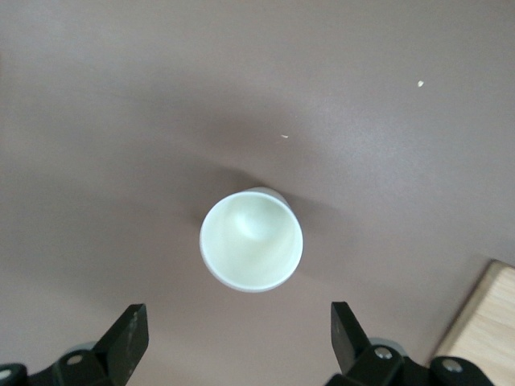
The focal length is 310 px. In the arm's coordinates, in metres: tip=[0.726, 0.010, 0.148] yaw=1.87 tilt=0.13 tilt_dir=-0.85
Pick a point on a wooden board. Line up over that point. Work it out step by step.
Wooden board: pixel (483, 322)
Going straight down, the gripper lands at: (264, 229)
Error right in the picture ≈ 0.208 m
Error up in the picture ≈ -0.085 m
Picture right, in the arm's axes = (cos(yaw), sin(yaw)) = (cos(1.87), sin(1.87)) = (-0.295, 0.956)
Picture up, in the arm's axes = (-sin(yaw), cos(yaw)) = (-0.956, -0.295)
Move = error right × picture right + error up × picture up = 0.208 × (-0.295, 0.956) + (-0.085) × (-0.956, -0.295) = (0.020, 0.224) m
New position = tip + move = (0.726, 0.010) + (0.020, 0.224) = (0.746, 0.234) m
Length of the move = √(0.020² + 0.224²) = 0.225 m
Lined up already (within 0.02 m)? 0.225 ≥ 0.02, so no
